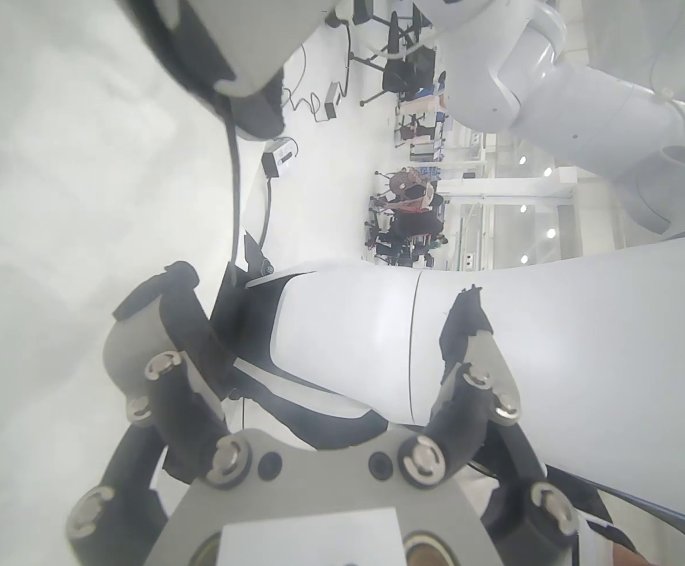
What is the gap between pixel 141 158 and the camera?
0.199 m

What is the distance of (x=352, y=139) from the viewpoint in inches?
113.51

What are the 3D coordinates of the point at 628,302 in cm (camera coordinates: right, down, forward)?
(26.2, 1.7, 24.9)

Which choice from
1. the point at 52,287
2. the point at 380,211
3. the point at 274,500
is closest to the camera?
the point at 274,500

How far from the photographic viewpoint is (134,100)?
0.190 meters

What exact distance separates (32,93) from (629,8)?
6494 mm

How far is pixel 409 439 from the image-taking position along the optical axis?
0.065 metres

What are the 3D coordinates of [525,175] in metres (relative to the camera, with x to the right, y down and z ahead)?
(3.312, -1.961, 4.862)

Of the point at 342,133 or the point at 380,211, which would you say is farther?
the point at 380,211

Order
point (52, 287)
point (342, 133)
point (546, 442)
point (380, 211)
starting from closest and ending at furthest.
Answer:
1. point (52, 287)
2. point (546, 442)
3. point (342, 133)
4. point (380, 211)

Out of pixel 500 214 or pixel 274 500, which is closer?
pixel 274 500

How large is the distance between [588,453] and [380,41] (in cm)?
404.4

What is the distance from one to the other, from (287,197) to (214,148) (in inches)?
61.92

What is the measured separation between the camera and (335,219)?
8.856 feet

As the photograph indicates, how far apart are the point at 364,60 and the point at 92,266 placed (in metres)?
3.494

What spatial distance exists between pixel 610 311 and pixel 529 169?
589.3 centimetres

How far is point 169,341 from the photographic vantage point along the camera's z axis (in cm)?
7.9

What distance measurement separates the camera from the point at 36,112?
0.142 m

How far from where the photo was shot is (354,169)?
305.5 cm

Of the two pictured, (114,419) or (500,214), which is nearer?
(114,419)

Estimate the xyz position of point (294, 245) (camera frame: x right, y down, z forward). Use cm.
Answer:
(-36.6, -27.9, 191.9)

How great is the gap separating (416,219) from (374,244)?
73.7 centimetres

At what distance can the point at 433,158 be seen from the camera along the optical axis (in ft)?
17.190
